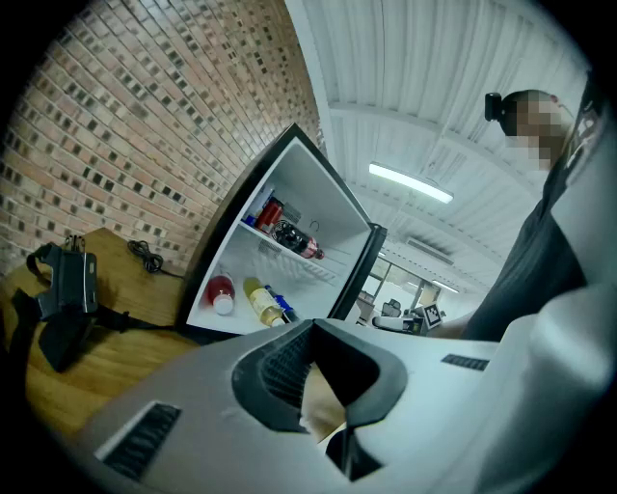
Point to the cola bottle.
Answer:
(297, 239)

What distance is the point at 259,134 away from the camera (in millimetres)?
914

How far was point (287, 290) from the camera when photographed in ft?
1.922

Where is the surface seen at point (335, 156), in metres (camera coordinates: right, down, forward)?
(0.421, -1.507, 2.226)

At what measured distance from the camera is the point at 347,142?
1.836 meters

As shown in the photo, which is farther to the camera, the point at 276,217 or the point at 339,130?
the point at 339,130

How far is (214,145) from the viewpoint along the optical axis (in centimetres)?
68.5

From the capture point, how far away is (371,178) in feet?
7.618

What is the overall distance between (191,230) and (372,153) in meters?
2.322

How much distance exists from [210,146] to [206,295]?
0.886 metres

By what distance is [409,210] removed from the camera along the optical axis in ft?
8.650

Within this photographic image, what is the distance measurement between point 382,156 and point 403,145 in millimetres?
381

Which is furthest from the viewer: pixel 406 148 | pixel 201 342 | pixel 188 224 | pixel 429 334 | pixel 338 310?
pixel 406 148

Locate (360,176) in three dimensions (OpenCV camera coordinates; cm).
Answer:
(88.3, -125.5, 240.8)

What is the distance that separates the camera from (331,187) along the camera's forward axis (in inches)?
14.93

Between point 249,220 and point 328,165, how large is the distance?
0.243 meters

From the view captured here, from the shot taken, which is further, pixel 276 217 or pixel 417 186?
pixel 417 186

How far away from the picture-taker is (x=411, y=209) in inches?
103.77
